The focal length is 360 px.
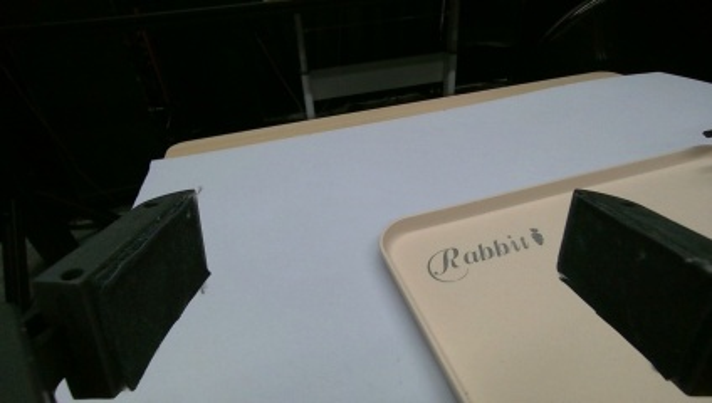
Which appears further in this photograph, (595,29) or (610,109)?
(595,29)

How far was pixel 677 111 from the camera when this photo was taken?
0.496 metres

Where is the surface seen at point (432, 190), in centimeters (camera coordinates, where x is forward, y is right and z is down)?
(36.3, 7.8, -1.0)

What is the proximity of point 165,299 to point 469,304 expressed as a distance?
210 mm

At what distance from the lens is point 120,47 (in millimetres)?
1279

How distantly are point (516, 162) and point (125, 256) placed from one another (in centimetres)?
40.5

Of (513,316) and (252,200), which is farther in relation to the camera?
(252,200)

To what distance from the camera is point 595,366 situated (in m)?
0.200

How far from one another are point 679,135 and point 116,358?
1.893ft

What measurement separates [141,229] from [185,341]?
0.201 metres

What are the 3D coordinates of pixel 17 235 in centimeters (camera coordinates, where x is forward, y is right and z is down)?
(91.5, -85.4, 8.9)

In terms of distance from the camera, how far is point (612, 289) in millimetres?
80

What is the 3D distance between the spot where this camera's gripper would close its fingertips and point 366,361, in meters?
0.138

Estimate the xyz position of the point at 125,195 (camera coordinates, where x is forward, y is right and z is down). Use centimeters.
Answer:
(153.4, -97.3, -2.2)

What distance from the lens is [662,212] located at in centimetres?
30.3

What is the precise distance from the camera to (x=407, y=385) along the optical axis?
0.203 m

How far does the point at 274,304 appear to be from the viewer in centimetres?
25.8

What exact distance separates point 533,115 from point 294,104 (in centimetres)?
121.3

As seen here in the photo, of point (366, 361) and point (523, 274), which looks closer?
point (366, 361)

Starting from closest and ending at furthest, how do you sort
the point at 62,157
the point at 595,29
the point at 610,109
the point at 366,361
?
the point at 366,361 < the point at 610,109 < the point at 595,29 < the point at 62,157

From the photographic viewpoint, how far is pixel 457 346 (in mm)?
218

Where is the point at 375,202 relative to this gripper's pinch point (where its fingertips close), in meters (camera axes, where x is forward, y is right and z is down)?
(0.241, 0.010, -0.005)

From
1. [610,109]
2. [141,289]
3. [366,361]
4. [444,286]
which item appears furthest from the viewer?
[610,109]

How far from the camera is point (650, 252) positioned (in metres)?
0.070

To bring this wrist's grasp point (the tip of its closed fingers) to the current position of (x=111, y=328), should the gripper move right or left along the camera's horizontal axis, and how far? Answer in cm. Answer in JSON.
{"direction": "left", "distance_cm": 5.0}

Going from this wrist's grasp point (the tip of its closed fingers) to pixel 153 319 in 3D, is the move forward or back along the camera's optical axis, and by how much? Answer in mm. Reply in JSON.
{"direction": "back", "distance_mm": 42}

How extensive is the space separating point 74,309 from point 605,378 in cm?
23.9
